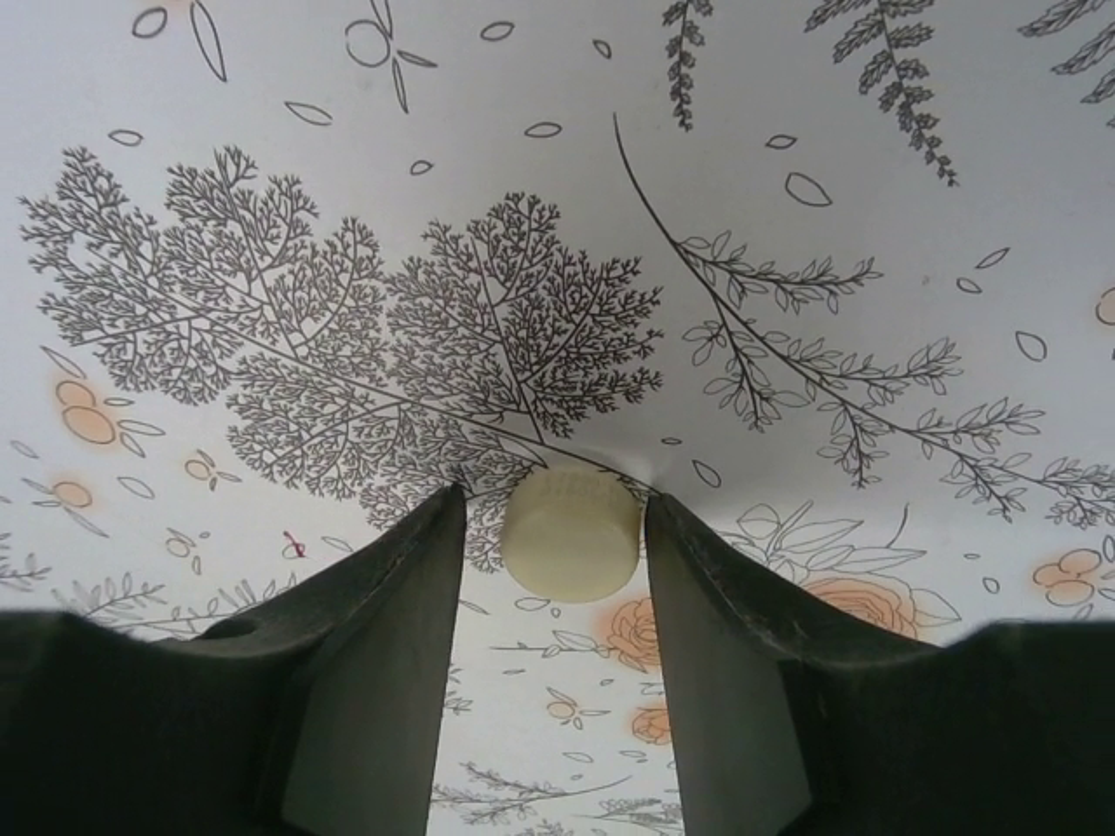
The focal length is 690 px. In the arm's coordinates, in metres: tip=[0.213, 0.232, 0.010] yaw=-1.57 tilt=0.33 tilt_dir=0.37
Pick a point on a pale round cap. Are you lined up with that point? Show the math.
Pale round cap: at (570, 523)
Where the gripper would land: (552, 503)
Error right in the picture ≈ 0.005 m
Error up in the picture ≈ 0.003 m
Picture right, in the arm's axes = (cos(yaw), sin(yaw)) = (cos(-1.57), sin(-1.57)) = (0.001, -1.000)
Picture up, in the arm's axes = (-sin(yaw), cos(yaw)) = (1.000, 0.001)
Move = error right × picture right + error up × picture up = 0.005 × (0.001, -1.000) + 0.003 × (1.000, 0.001) = (0.003, -0.005) m
Target = tip + move = (0.213, 0.232) + (0.003, -0.005) = (0.216, 0.227) m
Distance to move = √(0.003² + (-0.005)²) = 0.006 m
Lined up (within 0.02 m)? 0.006 < 0.02, so yes
